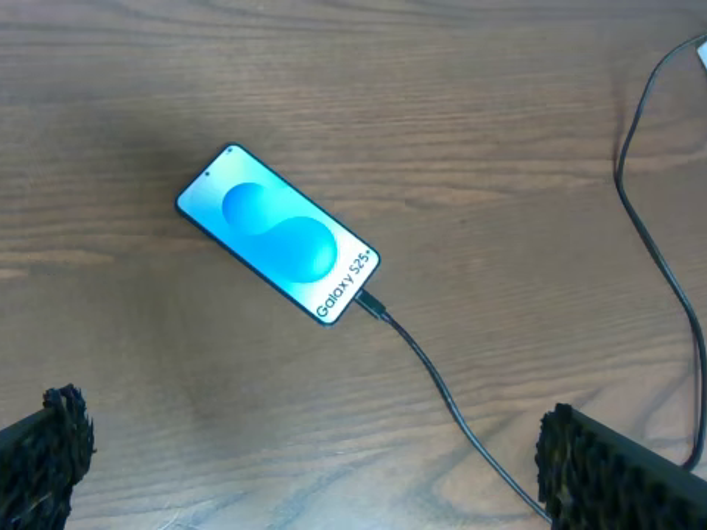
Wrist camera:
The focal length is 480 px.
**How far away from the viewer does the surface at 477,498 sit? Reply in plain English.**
From the viewpoint of this photo, the surface at 477,498 is 35.8cm away.

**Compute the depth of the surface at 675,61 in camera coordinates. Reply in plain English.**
From the lens, the surface at 675,61 is about 55.9cm away.

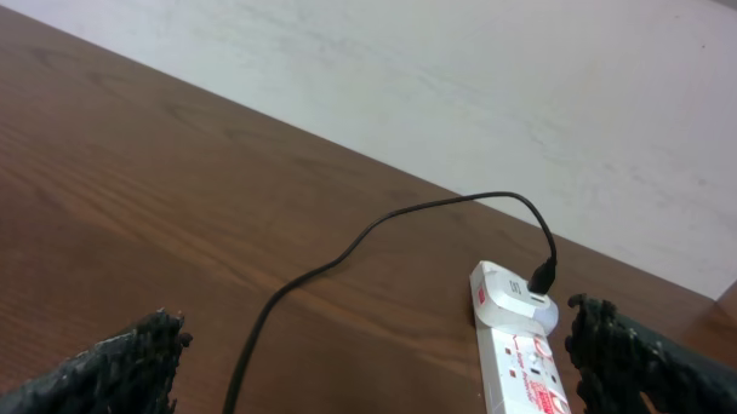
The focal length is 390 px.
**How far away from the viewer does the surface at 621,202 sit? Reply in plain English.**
From the viewpoint of this photo, the surface at 621,202 is 59.1cm away.

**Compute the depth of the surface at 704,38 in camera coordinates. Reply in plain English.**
From the lens, the surface at 704,38 is about 47.8cm away.

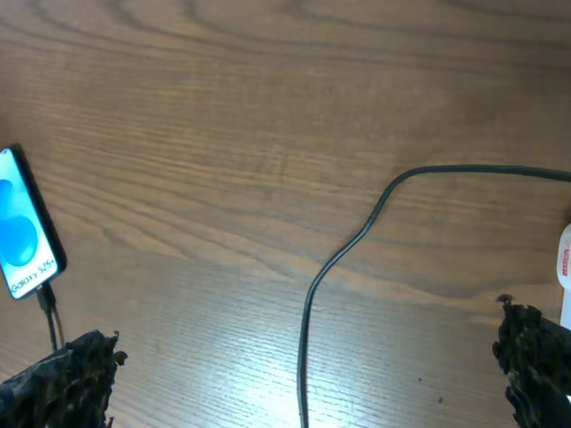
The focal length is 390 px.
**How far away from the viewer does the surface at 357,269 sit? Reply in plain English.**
From the viewpoint of this photo, the surface at 357,269 is 31.7cm away.

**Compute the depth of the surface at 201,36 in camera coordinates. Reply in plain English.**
From the lens, the surface at 201,36 is about 37.1cm away.

